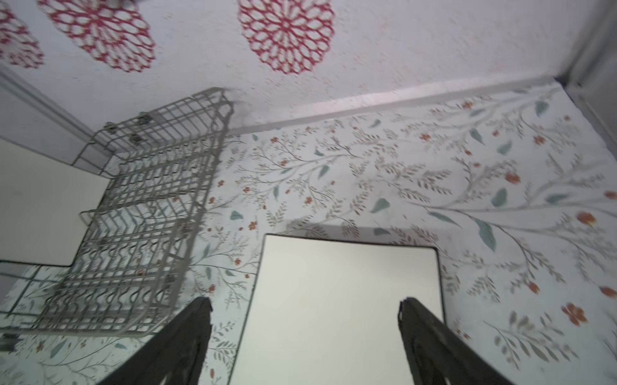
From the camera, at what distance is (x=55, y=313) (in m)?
0.419

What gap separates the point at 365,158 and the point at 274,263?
22.6 cm

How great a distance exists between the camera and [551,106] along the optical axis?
1.066 feet

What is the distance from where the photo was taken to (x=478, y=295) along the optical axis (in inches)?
9.41

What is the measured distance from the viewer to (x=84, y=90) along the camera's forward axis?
1.859ft

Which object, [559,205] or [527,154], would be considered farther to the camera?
[527,154]

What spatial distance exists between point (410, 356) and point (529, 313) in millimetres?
238

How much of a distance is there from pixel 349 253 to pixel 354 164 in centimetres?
16.5

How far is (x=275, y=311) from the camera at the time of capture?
0.888ft

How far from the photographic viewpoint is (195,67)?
0.472 meters

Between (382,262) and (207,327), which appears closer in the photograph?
(207,327)

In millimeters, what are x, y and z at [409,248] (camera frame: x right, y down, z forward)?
(118, 66, 247)

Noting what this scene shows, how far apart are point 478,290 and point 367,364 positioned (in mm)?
146

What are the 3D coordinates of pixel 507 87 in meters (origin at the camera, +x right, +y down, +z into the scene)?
(0.354, -0.165, 0.379)

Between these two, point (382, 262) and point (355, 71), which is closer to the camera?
point (382, 262)

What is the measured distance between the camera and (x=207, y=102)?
52.7 centimetres

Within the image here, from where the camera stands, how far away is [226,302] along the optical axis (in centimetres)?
32.7
